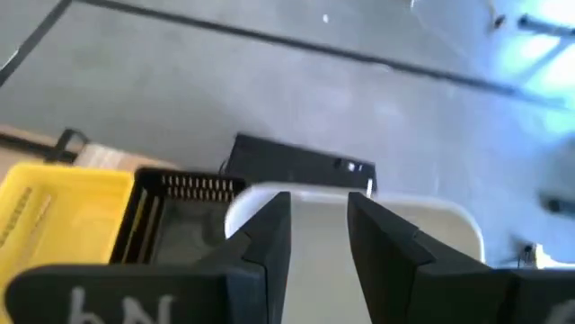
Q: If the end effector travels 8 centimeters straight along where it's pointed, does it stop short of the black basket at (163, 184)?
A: yes
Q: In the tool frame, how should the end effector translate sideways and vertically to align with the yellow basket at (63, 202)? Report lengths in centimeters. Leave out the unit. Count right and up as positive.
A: -24.7, -9.2
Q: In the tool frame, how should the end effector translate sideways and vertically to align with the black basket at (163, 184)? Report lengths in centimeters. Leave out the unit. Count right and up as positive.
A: -13.6, -7.0
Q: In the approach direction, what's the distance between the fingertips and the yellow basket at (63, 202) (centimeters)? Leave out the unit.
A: 17.5
